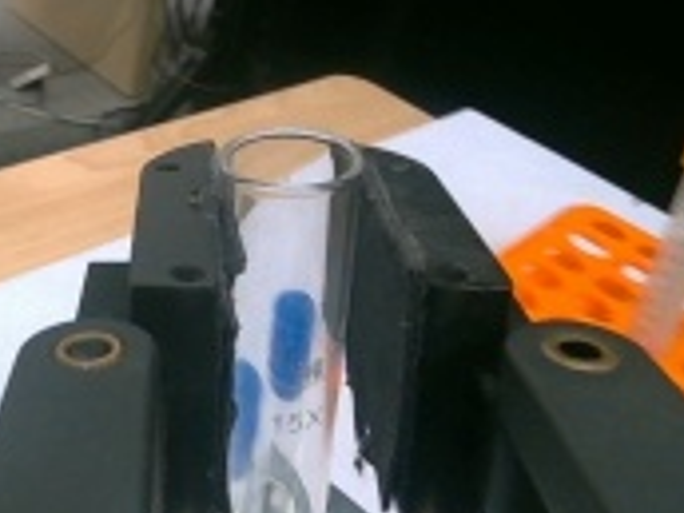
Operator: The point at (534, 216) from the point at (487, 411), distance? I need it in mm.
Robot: 443 millimetres
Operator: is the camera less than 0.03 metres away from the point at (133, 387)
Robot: no
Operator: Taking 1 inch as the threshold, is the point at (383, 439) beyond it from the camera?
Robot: yes
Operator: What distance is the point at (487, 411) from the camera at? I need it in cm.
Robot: 8.3 centimetres
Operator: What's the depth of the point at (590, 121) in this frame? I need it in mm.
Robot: 1235 millimetres
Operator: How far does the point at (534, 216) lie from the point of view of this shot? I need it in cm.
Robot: 51.4 centimetres
